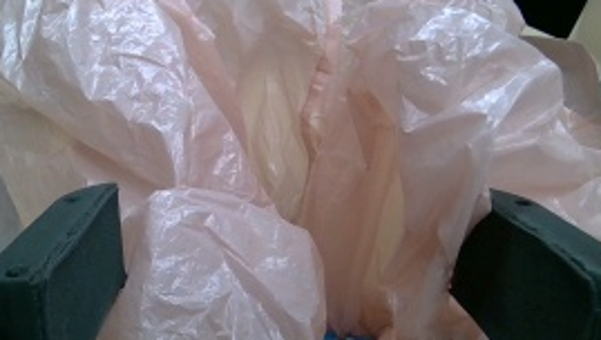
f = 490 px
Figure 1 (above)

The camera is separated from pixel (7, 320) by 6 cm.
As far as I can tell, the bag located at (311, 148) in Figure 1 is 18 cm from the camera.
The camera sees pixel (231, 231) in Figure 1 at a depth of 9 cm.
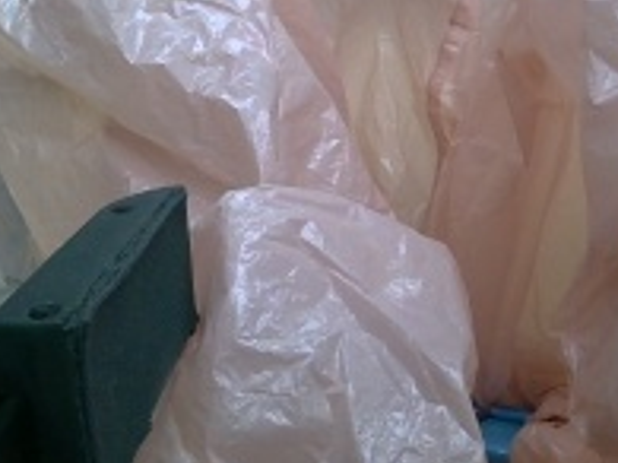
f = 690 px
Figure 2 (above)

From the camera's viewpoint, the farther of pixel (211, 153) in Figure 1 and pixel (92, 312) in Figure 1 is pixel (211, 153) in Figure 1.
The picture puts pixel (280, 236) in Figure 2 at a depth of 10 cm.
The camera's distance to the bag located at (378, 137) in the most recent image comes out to 20 cm.
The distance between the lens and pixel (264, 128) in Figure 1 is 19 cm.
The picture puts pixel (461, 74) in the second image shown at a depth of 19 cm.
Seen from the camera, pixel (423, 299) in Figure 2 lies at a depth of 9 cm.
